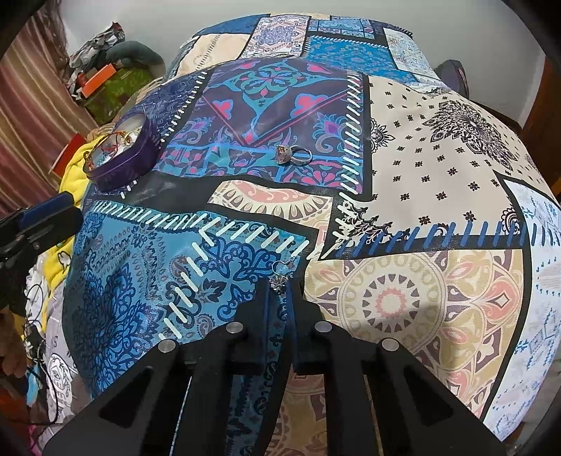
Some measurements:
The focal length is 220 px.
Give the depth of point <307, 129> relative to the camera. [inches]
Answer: 6.9
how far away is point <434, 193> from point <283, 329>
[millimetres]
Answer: 116
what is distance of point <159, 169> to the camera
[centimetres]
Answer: 18.1
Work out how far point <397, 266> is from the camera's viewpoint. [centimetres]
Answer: 9.2
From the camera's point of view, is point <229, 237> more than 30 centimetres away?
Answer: Nope
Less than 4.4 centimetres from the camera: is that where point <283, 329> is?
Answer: Nope
